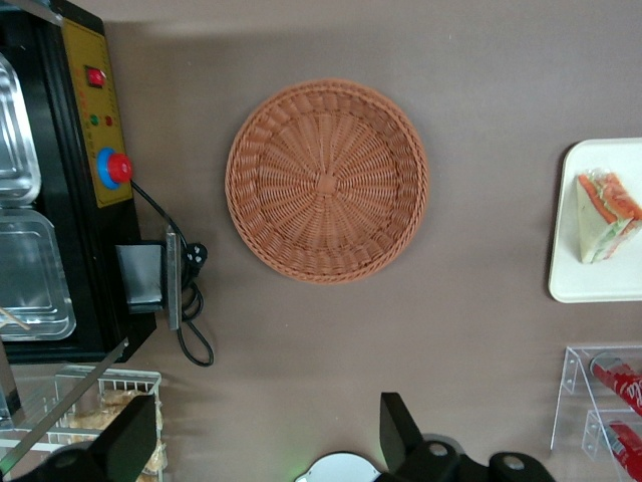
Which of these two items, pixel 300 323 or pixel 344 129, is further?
pixel 300 323

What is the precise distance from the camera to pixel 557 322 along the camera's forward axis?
2.189 feet

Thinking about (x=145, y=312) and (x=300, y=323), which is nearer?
(x=145, y=312)

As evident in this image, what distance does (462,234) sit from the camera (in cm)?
63.0

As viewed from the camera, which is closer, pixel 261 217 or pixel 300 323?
pixel 261 217

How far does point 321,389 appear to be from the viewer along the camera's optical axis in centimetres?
71.0

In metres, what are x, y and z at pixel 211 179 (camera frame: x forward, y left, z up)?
(0.610, 0.177, 0.105)

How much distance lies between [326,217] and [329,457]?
459 mm

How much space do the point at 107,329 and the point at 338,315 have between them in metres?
0.352

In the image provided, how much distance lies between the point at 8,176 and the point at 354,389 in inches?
24.18

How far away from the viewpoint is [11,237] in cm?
53.0

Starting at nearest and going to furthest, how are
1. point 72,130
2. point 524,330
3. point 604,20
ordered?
point 72,130 < point 604,20 < point 524,330

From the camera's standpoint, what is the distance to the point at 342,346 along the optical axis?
68.6cm

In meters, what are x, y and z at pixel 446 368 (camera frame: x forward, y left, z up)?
(0.694, -0.220, -0.218)

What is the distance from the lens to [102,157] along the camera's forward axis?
51.7cm

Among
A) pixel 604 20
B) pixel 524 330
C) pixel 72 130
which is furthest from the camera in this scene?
pixel 524 330

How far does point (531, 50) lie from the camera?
55.6cm

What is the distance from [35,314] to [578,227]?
0.836 m

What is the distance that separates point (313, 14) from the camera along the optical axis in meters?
0.547

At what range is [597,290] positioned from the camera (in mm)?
647

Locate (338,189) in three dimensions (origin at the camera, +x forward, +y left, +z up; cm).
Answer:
(59.7, -2.3, 8.7)

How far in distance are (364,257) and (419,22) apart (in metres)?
0.346

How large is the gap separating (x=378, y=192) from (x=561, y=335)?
1.357ft
